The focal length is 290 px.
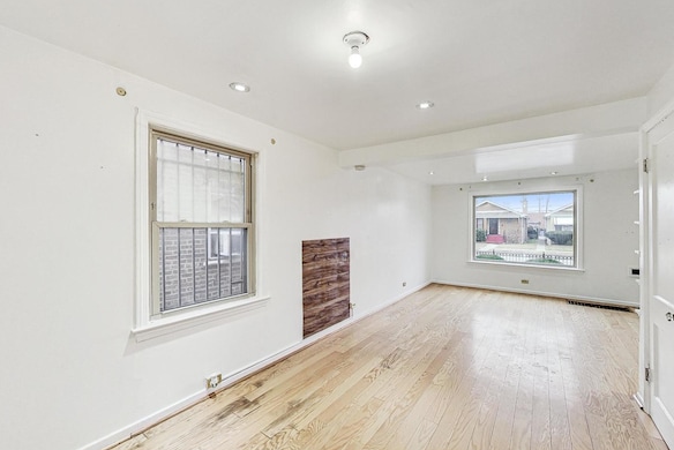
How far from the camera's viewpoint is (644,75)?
1.89 meters

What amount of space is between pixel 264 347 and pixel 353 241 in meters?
1.94

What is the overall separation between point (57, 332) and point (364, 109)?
2596 millimetres

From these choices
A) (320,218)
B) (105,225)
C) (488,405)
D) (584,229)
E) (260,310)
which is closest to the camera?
(105,225)

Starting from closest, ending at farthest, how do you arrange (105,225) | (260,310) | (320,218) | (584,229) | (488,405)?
(105,225) < (488,405) < (260,310) < (320,218) < (584,229)

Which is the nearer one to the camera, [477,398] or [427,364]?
[477,398]

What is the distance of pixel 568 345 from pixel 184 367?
13.7ft

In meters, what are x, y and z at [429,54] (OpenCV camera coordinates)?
(0.55, -1.00, 1.69)

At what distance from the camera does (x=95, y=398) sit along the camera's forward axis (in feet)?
5.97

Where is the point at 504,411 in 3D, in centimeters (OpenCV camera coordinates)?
(131, 145, 222)

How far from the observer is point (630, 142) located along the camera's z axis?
11.6 feet

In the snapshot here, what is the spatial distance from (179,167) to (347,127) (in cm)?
162

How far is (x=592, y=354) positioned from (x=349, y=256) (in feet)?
9.94

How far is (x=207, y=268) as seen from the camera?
2542 millimetres

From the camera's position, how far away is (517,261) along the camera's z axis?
6222mm

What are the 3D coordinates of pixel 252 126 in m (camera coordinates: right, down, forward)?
(-0.82, -0.95, 2.79)

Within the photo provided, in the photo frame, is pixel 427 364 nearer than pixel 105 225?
No

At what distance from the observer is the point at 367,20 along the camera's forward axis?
4.64 feet

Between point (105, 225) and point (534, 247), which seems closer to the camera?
point (105, 225)

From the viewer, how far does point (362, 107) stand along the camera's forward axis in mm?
2469

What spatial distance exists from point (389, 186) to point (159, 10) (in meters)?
4.29

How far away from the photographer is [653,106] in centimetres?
204

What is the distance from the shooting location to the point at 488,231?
6557 mm
